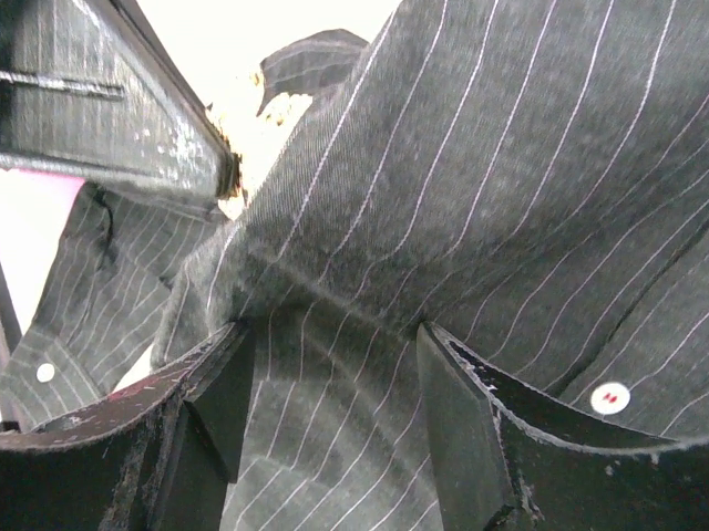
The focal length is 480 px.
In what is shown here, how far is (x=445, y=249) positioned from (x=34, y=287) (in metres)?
0.381

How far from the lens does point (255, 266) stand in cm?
12.7

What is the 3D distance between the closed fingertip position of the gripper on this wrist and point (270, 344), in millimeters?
23

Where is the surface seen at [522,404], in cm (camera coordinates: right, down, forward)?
(2.9, 2.4, 8.4)

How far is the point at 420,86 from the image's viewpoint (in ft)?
0.381

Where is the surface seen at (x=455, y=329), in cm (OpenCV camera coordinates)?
(3.5, 2.2, 16.6)

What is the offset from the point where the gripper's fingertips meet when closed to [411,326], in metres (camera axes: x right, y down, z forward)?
(0.026, -0.001, 0.008)

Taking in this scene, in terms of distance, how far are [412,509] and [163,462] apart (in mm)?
137

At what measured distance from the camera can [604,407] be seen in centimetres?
15.7

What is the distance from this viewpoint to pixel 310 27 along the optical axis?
13.22 inches

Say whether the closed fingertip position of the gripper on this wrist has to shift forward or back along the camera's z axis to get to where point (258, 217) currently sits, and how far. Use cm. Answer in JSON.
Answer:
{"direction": "back", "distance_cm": 3.0}

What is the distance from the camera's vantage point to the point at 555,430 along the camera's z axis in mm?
70

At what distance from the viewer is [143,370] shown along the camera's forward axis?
0.300 meters

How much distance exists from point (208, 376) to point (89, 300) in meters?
0.284

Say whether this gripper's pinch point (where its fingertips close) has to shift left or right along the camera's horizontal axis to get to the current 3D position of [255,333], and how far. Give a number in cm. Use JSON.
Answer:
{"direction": "left", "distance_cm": 2.3}

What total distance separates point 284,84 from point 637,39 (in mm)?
211

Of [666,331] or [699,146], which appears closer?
[699,146]

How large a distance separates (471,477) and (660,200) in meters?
0.107

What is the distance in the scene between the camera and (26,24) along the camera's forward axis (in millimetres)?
113

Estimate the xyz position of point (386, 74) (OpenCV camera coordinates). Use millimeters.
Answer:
(7, -45, 112)

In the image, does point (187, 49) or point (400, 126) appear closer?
point (400, 126)

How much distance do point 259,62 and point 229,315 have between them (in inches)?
10.42

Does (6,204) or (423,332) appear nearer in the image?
(423,332)

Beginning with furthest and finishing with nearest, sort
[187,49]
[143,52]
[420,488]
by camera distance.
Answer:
[187,49] > [420,488] > [143,52]

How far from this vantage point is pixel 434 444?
0.120 m

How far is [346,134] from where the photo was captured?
114 mm

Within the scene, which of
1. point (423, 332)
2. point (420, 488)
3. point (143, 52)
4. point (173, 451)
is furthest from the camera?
point (420, 488)
